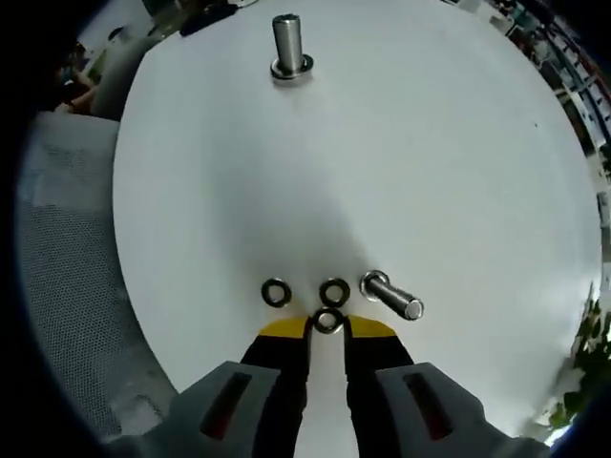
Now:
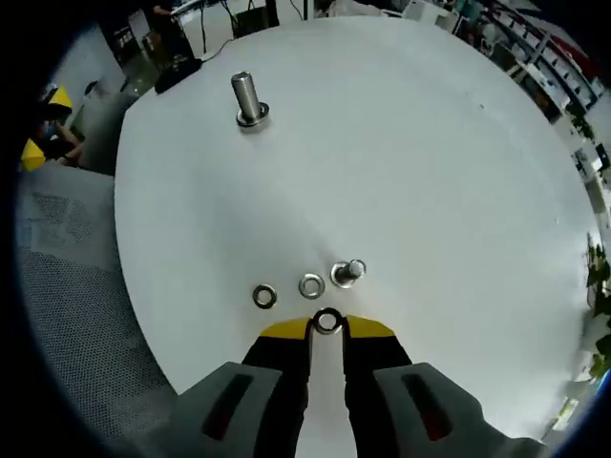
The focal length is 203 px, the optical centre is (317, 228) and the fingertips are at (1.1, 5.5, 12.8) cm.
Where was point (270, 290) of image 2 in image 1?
[283, 286]
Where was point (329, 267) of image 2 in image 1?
[360, 275]
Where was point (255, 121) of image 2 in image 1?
[294, 74]
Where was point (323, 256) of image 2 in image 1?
[354, 261]
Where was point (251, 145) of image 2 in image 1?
[287, 104]
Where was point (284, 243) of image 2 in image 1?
[309, 235]
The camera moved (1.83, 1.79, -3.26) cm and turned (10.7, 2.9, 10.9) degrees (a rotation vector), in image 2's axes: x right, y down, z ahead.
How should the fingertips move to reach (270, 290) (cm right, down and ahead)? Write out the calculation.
In image 1: (283, 286)
Lens distortion: small
Corrected for the turn = (283, 286) rotated by (-10.7, -2.9, -10.9) degrees = (286, 337)
Parallax in y = 337 - 290 = 47 px
Pixels from centre = 337 - 228 = 109 px
Depth = (focal length * move down - pixels from centre * move ahead) / parallax = (203 * 1.79 - 109 * (-3.26)) / 47 = (363.37 - (-355.34)) / 47 = 718.71 / 47 = 15.3 cm
Right of the camera ~ -3.8 cm
Down from the camera ~ 5.0 cm
Offset = (right, down, depth) - fingertips = (-3.8, 5.0, 15.3) - (1.1, 5.5, 12.8) = (-4.9, -0.5, 2.5) cm
Between the fingers? no
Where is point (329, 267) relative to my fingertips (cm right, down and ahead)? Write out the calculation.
In image 1: (360, 275)
Lens distortion: small
Corrected for the turn = (360, 275) rotated by (-10.7, -2.9, -10.9) degrees = (364, 308)
Parallax in y = 308 - 267 = 41 px
Pixels from centre = 308 - 228 = 80 px
Depth = (focal length * move down - pixels from centre * move ahead) / parallax = (203 * 1.79 - 80 * (-3.26)) / 41 = (363.37 - (-260.8)) / 41 = 624.17 / 41 = 15.2 cm
Right of the camera = (x - centre x) * depth / focal length = (329 - 317) * 15.2 / 203 = 0.9 cm
Down from the camera = (y - centre y) * depth / focal length = (267 - 228) * 15.2 / 203 = 2.9 cm
Offset = (right, down, depth) - fingertips = (0.9, 2.9, 15.2) - (1.1, 5.5, 12.8) = (-0.2, -2.6, 2.4) cm
Between the fingers? no
